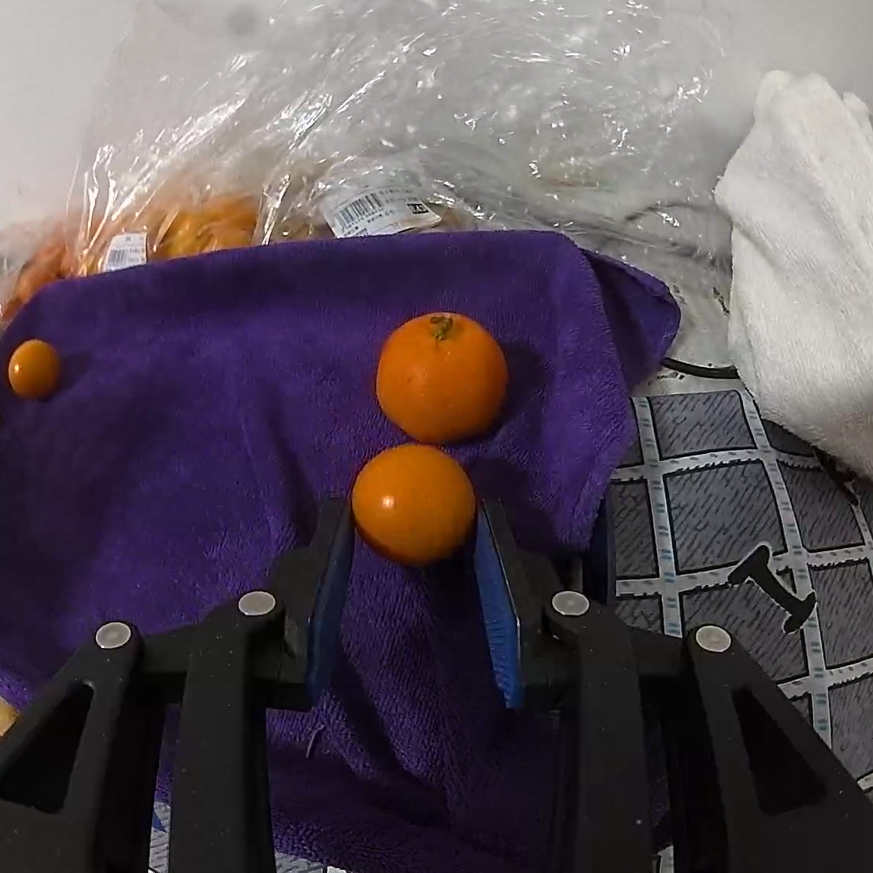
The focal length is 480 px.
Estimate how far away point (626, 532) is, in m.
0.13
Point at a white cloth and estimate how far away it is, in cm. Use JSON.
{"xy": [803, 315], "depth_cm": 12.1}
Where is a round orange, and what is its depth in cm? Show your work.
Position in the image: (440, 364)
Edges: (376, 378), (507, 378)
Apparent size = 507 − 376 = 131 px
Physical size ≈ 4.2 cm
Depth = focal length × physical size / apparent size = 480 × 4.2 / 131 = 15.4 cm
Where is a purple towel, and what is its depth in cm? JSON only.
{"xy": [215, 399], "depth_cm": 19.4}
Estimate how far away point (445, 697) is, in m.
0.10
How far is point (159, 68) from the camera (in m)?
0.24
